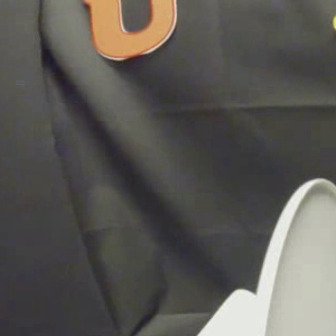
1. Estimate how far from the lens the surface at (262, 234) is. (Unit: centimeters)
95.7
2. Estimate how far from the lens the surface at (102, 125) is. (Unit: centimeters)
104.6
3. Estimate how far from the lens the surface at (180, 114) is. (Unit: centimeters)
97.7
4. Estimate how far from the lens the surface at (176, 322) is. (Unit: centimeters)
115.8
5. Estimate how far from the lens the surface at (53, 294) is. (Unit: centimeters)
104.7
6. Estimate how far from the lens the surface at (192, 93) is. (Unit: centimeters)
94.3
